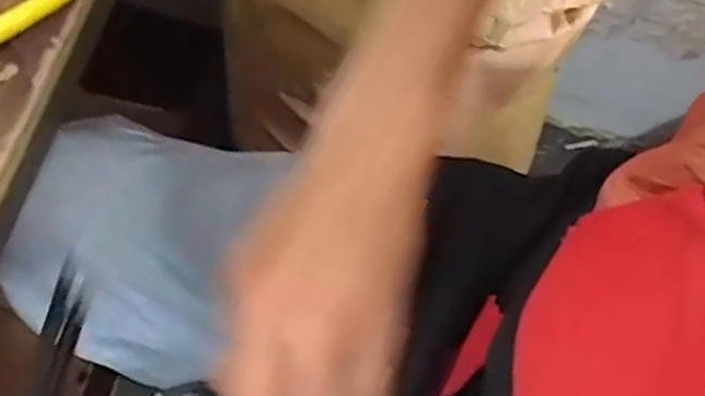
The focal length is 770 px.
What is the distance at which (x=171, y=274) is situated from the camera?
50.4 centimetres

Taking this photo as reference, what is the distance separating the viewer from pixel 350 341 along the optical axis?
0.322 m

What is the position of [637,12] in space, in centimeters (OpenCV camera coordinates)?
(34.4, -22.7, 95.6)

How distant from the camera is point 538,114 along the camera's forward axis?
108.8 centimetres

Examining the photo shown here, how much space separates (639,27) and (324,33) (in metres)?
0.512

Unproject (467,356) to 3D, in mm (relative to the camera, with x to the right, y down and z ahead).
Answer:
(68, 93, 482)

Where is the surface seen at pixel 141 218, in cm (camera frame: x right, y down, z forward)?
(-13.7, 1.3, 49.6)

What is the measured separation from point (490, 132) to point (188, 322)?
67.1cm

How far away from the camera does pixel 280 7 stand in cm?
67.7

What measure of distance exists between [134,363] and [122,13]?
0.945m

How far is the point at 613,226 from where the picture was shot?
283mm

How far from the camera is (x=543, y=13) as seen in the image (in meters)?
0.610

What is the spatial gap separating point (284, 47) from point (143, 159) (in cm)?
28.0

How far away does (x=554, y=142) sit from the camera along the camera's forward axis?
4.132ft

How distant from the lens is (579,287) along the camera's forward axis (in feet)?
0.953

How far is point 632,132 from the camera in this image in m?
1.253

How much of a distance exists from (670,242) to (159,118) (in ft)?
3.267

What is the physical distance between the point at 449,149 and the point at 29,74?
0.729 m
